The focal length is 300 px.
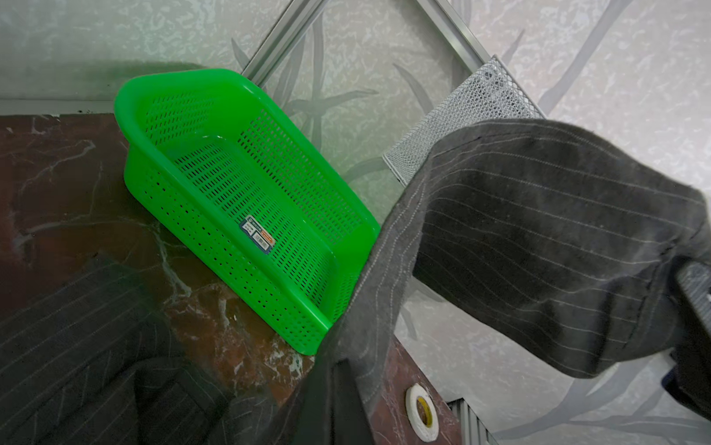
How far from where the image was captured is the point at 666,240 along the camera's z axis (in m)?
0.167

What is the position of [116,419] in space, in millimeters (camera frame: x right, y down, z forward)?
(-157, 120, 190)

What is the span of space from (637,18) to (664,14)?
27mm

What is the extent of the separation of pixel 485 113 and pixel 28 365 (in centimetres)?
45.2

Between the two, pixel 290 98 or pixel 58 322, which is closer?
pixel 58 322

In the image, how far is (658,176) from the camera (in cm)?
16.3

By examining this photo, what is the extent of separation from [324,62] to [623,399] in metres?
0.753

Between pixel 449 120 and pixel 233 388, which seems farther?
pixel 449 120

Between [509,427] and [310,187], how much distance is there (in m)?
0.600

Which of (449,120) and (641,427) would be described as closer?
(449,120)

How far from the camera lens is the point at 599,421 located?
0.584 m

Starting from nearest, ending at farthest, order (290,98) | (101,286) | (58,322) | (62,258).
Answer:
(58,322) → (101,286) → (62,258) → (290,98)

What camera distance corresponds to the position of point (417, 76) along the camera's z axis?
1.590 ft

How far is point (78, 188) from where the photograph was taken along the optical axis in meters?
0.268

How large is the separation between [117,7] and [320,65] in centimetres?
30.5

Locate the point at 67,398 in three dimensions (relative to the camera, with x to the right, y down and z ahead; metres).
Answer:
(-0.177, 0.100, 0.175)

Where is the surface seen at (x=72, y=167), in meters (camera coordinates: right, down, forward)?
(-0.283, -0.052, 0.274)

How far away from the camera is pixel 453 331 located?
60.8cm

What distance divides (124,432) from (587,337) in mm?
298

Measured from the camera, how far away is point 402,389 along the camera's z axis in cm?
50.7

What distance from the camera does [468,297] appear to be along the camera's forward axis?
0.206 meters

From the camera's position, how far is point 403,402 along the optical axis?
49.4 cm

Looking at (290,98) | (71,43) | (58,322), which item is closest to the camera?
(58,322)
